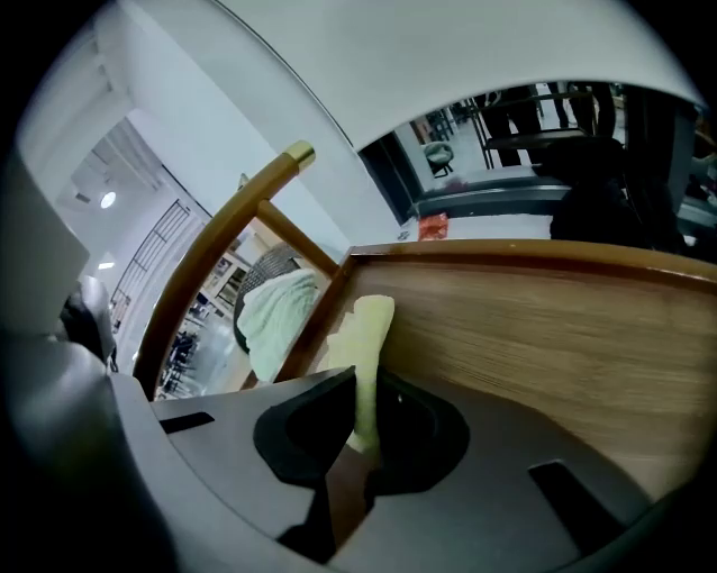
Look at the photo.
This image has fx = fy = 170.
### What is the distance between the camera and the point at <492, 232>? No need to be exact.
16 inches

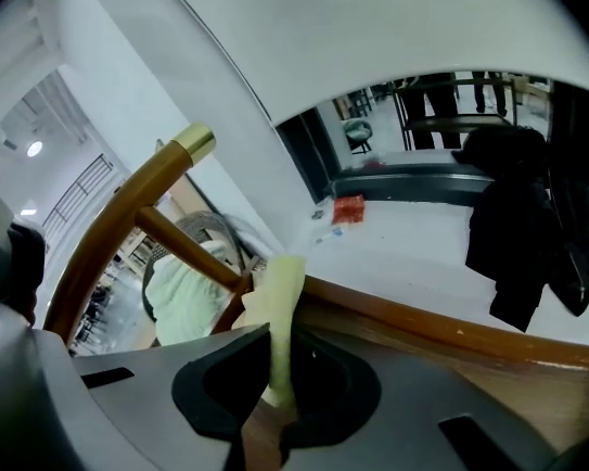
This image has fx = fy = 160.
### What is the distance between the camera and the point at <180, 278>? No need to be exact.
19 inches

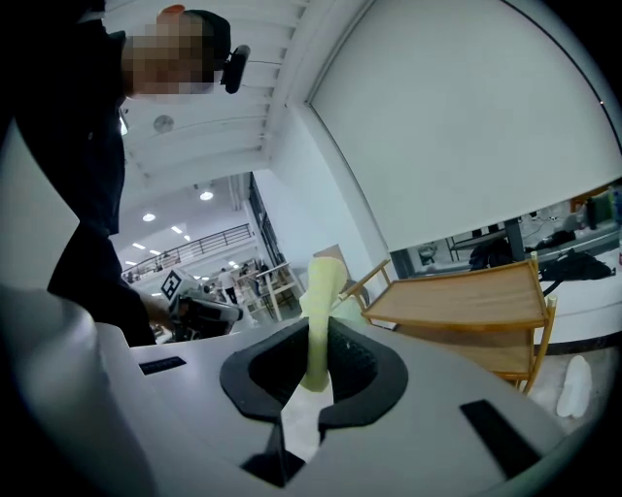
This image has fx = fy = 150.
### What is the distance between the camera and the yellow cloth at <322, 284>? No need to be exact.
4 inches

